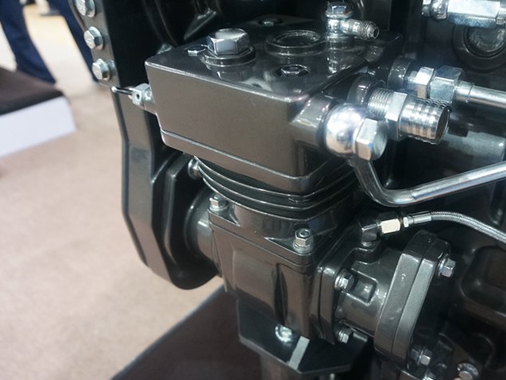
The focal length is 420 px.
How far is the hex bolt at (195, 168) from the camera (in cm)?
41.3
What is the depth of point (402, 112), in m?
0.307
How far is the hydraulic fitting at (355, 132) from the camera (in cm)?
26.2
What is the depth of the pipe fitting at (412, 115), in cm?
32.4
